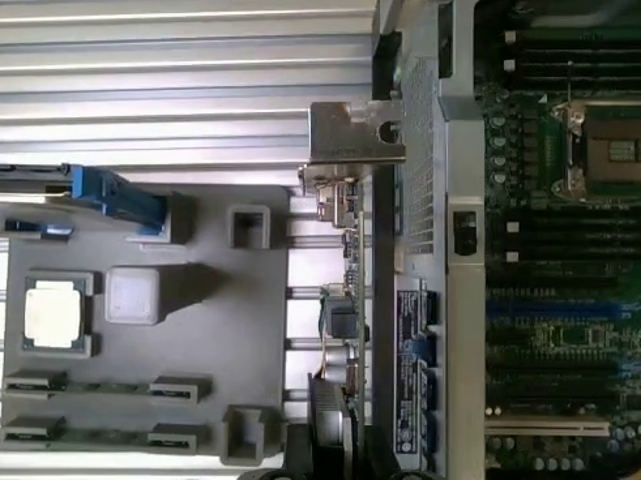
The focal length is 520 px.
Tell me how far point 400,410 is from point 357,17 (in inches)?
11.96

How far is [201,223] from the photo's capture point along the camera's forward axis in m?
0.396

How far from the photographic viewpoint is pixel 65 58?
40.4 cm

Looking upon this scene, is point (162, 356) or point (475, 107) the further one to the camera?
point (162, 356)

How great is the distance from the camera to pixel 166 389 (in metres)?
0.366

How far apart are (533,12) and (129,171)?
32.1 centimetres

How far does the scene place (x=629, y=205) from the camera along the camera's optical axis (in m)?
0.381

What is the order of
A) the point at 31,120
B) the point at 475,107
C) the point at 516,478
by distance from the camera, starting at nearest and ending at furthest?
the point at 475,107 < the point at 516,478 < the point at 31,120

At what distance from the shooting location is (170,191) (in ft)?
1.179

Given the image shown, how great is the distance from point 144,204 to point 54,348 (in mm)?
150

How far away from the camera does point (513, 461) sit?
37.1 centimetres

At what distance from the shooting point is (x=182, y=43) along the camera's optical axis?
1.333 ft

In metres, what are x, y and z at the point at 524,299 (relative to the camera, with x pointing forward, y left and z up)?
(0.379, -0.147, -0.043)

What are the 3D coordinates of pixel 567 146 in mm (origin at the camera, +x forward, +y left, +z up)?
(380, -179, 68)

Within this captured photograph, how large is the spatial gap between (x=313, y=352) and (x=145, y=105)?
0.237 meters

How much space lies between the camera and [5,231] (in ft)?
1.163

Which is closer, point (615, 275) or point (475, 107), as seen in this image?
point (475, 107)

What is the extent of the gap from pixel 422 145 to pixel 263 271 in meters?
0.167

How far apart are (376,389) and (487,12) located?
278 mm

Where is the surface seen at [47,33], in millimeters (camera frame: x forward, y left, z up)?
(404, 222, 168)

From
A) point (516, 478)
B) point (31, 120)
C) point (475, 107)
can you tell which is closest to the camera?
point (475, 107)

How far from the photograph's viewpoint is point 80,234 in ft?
1.289
